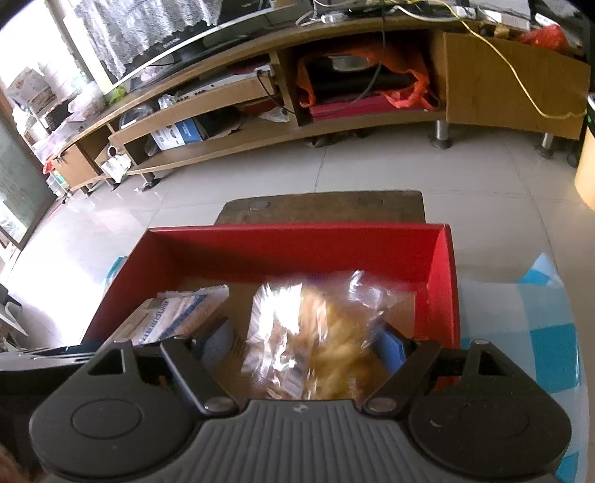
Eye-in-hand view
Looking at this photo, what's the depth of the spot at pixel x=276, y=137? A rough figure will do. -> 724 mm.
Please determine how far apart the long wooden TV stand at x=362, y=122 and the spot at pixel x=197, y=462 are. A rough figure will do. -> 752 mm.
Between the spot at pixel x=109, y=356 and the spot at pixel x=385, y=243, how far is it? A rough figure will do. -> 180 mm.
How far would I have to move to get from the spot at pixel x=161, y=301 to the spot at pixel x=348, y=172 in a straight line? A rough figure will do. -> 633 mm.
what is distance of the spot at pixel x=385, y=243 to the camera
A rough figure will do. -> 194 mm.
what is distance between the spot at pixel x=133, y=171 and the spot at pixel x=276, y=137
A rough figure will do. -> 644 mm.
